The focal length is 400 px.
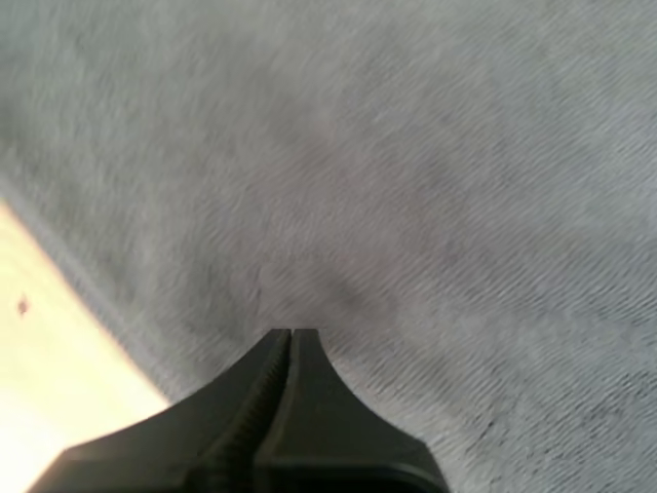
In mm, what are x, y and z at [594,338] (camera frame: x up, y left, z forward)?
(-34, -94, 143)

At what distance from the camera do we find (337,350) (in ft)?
0.43

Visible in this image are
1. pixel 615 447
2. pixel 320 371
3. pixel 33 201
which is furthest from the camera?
pixel 615 447

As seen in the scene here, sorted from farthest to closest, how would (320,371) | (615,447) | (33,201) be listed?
(615,447) → (33,201) → (320,371)

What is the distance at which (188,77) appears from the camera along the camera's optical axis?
122 mm

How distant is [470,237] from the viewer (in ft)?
0.44

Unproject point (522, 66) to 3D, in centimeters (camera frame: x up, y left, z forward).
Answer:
(6.1, -6.3, 13.3)

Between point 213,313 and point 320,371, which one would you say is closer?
point 320,371

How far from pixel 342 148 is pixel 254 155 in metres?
0.03

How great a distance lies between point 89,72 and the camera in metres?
0.12

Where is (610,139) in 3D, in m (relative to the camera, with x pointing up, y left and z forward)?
(0.037, -0.097, 0.139)

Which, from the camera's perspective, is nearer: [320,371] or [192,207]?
[320,371]

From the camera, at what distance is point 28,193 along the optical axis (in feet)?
0.39

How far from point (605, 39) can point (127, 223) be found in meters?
0.17

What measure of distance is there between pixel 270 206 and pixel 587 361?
4.92 inches

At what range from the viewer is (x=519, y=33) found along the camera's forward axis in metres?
0.13

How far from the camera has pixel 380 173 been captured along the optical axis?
13.1 centimetres

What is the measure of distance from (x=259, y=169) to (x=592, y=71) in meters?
0.12

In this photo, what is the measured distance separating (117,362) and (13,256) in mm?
45

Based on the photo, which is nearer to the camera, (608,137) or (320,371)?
(320,371)

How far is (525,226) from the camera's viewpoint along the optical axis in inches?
5.40

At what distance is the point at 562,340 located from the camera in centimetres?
14.1

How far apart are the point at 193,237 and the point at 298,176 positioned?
3.8 cm
